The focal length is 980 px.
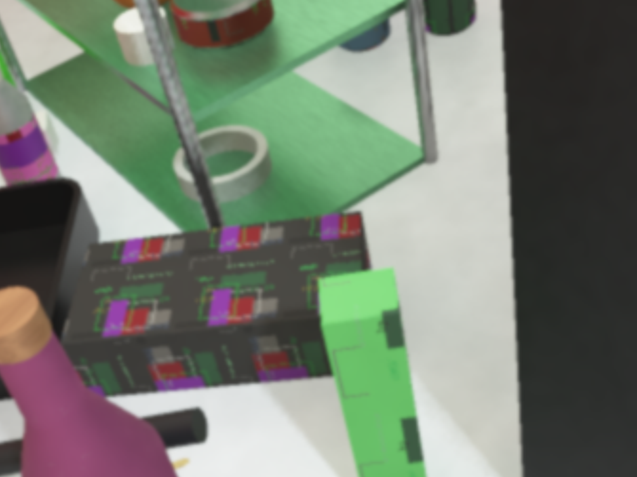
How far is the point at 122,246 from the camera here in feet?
2.683

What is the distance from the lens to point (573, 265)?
0.447 m

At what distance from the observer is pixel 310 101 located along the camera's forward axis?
3.428 ft

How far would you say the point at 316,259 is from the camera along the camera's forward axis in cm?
76.2

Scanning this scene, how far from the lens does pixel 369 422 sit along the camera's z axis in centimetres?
59.6

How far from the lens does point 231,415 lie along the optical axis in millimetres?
744

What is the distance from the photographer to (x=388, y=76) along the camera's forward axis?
3.512ft

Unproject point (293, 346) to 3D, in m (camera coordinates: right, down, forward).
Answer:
(-0.019, 0.082, 0.734)

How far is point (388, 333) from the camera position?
0.546 metres

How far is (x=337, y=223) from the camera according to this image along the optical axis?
31.15 inches
